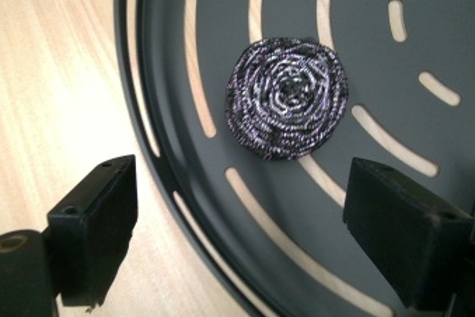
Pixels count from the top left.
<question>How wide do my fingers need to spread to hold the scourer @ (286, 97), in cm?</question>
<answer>5.6 cm.</answer>
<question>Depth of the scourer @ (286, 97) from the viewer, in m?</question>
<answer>0.139 m.</answer>
